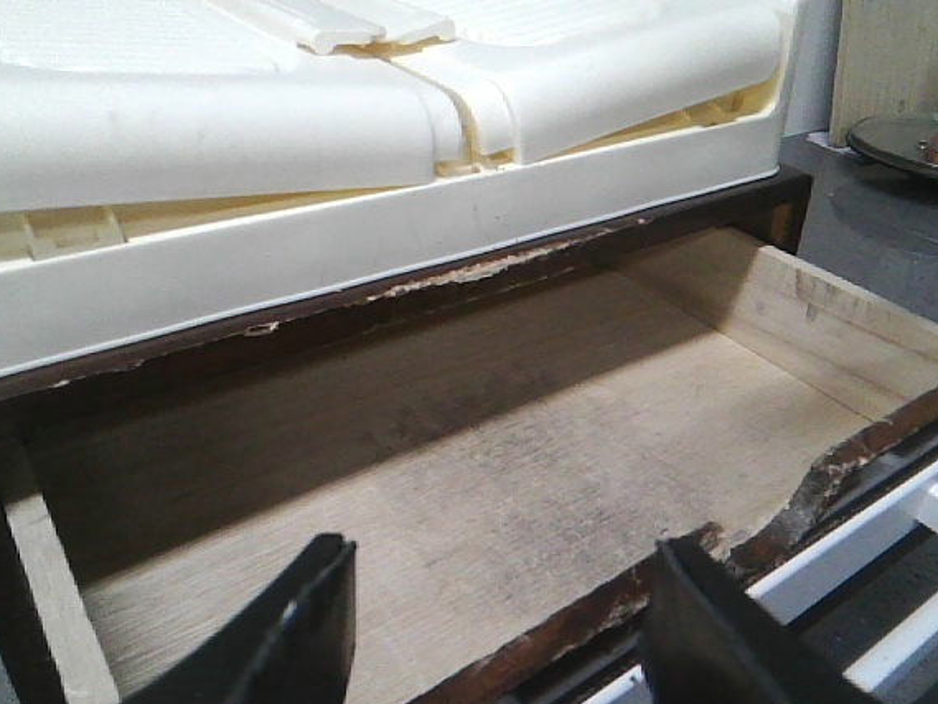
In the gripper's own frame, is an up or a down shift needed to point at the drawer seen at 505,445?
down
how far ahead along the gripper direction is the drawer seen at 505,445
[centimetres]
20.5
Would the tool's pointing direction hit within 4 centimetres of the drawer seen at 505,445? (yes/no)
No.
